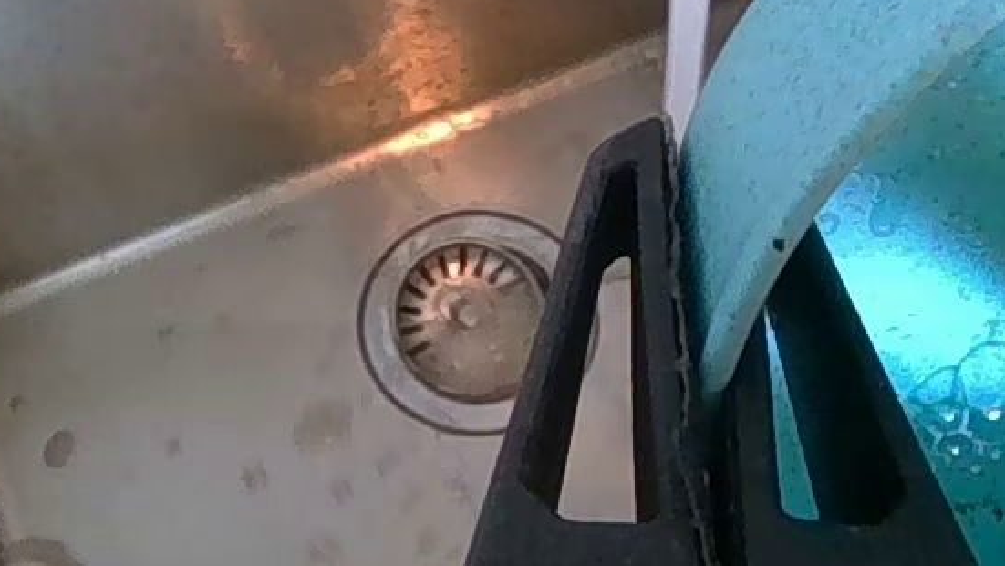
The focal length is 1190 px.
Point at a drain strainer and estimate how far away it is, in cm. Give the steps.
Location: (449, 314)
Edge pixels: (418, 419), (479, 213)
Size in the image = √((479 − 418)² + (419 − 213)²) = 215 px
True size ≈ 10.8 cm
Depth = focal length × true size ÷ size in the image = 1190 × 10.8 ÷ 215 = 59.8 cm
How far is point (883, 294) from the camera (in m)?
0.178
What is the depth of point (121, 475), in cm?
53.8
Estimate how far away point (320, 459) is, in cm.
56.4
